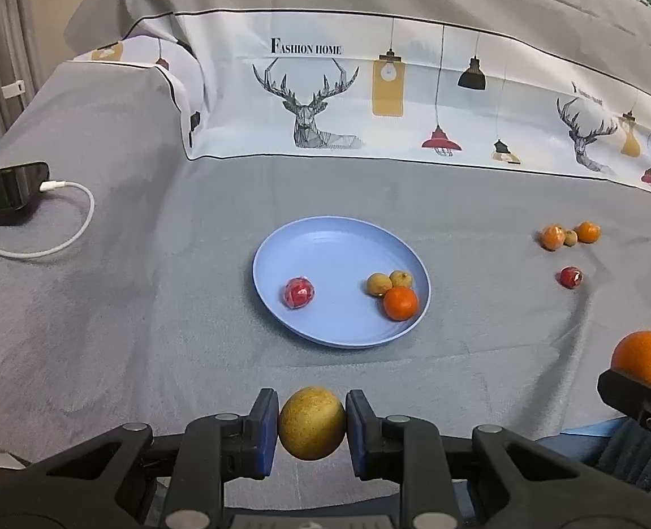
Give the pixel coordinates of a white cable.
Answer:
(42, 254)

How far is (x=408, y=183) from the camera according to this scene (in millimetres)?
677

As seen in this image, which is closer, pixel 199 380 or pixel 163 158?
pixel 199 380

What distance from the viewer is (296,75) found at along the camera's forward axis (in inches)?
28.85

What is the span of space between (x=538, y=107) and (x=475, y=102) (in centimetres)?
15.1

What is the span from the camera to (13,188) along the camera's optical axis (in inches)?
11.39

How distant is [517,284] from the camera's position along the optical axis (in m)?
0.53

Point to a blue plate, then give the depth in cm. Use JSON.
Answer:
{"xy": [326, 248], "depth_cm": 52.9}

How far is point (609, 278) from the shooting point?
0.56 m

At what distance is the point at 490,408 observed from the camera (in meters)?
0.39

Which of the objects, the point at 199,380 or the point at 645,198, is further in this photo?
the point at 645,198

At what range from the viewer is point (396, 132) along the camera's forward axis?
2.553ft

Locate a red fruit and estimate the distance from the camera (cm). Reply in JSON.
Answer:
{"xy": [570, 276], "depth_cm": 53.6}

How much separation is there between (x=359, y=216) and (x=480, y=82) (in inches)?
16.96

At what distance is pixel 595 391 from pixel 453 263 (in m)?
0.25

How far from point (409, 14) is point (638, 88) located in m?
0.60

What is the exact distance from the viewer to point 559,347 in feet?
1.48

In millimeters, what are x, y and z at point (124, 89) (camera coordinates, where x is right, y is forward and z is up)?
(-263, 479, 237)

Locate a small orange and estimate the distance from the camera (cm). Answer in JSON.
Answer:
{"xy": [400, 302], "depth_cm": 45.4}

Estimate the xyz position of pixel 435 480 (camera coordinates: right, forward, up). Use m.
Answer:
(0.021, 0.071, -0.041)

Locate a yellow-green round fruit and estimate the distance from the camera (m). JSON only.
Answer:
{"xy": [311, 430], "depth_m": 0.121}

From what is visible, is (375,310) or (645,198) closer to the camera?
(375,310)
